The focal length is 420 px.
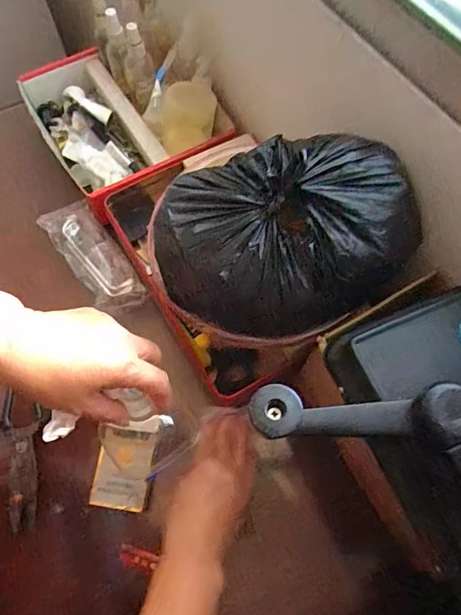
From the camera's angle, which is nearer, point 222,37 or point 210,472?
point 210,472

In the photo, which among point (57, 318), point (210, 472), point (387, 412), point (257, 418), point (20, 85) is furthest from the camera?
point (20, 85)

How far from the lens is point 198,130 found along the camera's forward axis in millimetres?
578

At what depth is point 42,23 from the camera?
1.049 m

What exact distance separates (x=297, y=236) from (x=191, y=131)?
33.5cm

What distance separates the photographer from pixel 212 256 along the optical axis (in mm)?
333

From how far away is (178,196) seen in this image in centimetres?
35.2

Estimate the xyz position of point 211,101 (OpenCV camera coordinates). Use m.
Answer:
(-0.025, -0.271, 0.556)

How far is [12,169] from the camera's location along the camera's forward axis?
2.034 feet

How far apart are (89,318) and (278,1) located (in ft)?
1.466

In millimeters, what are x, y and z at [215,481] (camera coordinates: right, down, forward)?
(-14, 160, 390)

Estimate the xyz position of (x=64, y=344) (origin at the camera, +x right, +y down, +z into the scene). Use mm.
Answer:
(-116, 26, 295)

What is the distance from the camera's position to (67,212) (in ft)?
1.830

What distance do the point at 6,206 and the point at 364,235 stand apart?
21.79 inches

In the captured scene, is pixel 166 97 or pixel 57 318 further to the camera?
pixel 166 97

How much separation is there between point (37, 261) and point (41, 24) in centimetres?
76.8

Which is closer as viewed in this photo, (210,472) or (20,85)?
(210,472)

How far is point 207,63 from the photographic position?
54.9 cm

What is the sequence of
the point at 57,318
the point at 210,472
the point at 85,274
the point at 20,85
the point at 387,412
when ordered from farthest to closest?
the point at 20,85 → the point at 85,274 → the point at 210,472 → the point at 57,318 → the point at 387,412

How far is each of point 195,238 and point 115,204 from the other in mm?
263

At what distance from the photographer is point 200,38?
0.533m

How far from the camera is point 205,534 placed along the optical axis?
0.364 m

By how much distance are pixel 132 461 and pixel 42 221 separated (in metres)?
0.336
